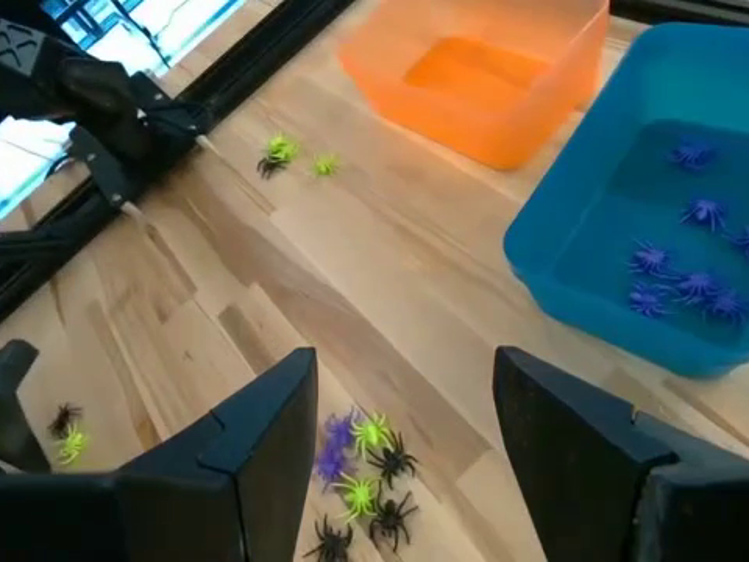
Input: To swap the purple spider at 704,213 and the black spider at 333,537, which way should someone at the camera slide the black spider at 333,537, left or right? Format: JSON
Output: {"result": "right"}
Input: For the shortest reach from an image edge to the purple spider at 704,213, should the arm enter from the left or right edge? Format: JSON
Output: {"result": "right"}
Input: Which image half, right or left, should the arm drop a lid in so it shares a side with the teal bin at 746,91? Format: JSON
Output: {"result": "right"}
